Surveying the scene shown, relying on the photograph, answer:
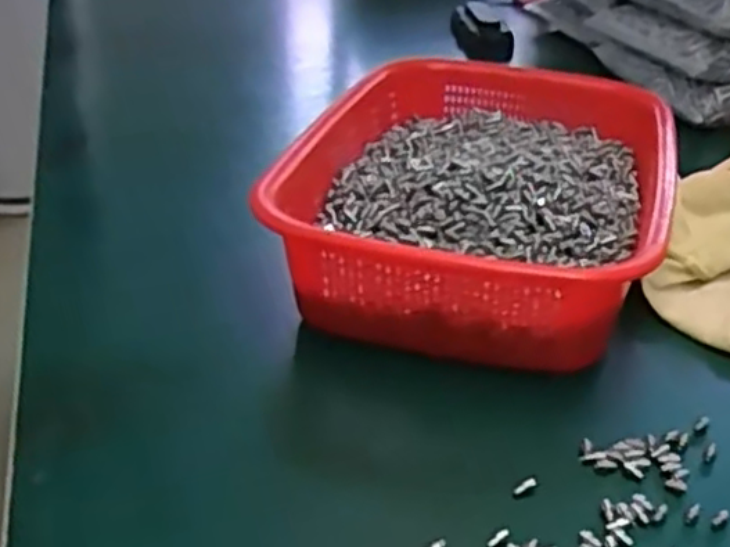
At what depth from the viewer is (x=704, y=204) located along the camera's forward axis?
0.506 m

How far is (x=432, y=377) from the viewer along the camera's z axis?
17.25 inches

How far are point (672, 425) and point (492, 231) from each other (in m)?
0.137

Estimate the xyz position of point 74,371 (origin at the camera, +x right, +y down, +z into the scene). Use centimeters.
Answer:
(-13.8, 4.8, 44.5)

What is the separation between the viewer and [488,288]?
40.7cm

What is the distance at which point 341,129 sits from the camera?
55.2cm

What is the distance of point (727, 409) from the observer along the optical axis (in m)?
0.407

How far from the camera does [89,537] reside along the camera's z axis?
35.0 centimetres

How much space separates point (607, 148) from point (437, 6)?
27.00 inches

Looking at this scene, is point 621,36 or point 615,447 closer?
point 615,447

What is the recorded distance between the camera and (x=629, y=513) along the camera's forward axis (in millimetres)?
346

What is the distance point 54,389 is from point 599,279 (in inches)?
10.06

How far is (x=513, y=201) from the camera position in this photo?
0.473 metres

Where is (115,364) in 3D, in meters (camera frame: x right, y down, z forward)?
(-0.123, 0.046, 0.459)

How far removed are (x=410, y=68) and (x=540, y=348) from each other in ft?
0.914

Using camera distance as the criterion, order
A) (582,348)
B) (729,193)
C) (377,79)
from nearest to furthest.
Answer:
(582,348)
(729,193)
(377,79)

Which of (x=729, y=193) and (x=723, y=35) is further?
(x=723, y=35)

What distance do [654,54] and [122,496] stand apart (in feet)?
1.949

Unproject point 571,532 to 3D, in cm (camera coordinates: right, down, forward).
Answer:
(8.2, 10.4, 33.8)

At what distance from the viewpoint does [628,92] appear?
597mm

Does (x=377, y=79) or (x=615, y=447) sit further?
(x=377, y=79)

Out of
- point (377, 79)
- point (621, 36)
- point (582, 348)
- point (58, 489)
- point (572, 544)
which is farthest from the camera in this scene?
point (621, 36)
